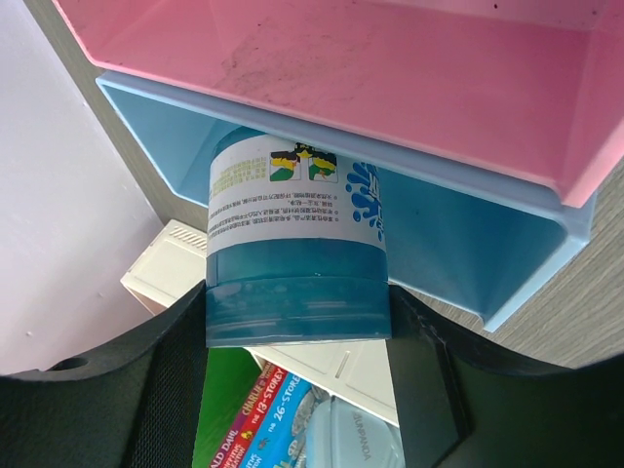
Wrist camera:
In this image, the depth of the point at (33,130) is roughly 291mm.
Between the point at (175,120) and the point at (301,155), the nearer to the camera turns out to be the point at (301,155).
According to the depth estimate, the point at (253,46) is 135mm from the camera.
